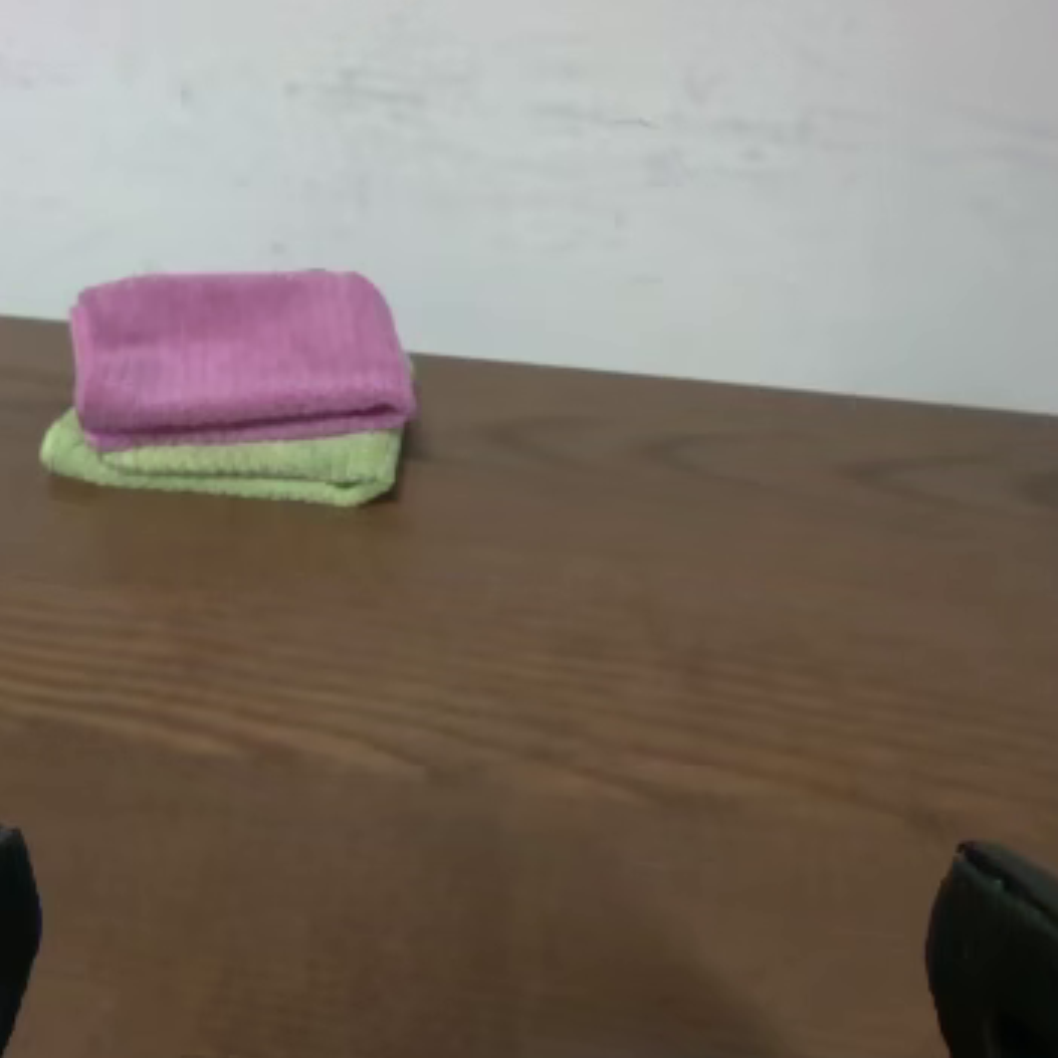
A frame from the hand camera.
Q: What distance is the magenta cloth from the camera at? In inches, please.
A: around 18.4 in
Q: How long is the magenta cloth, measured along its longest visible side? In inches, please.
A: around 6.0 in
